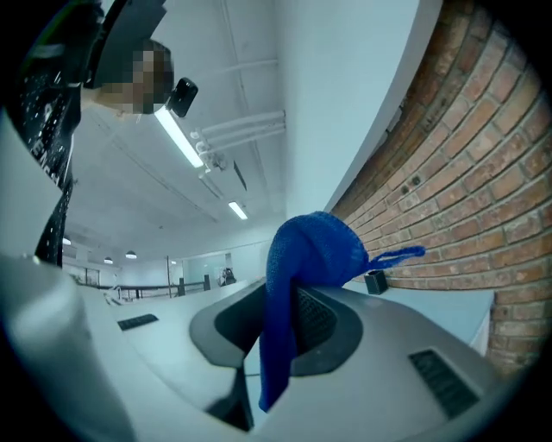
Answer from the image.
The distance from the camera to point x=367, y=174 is 2 feet.
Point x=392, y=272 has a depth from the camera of 2 feet.
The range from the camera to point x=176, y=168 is 8 feet.
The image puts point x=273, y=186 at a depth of 12 feet.
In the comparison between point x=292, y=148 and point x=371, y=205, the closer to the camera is point x=371, y=205.
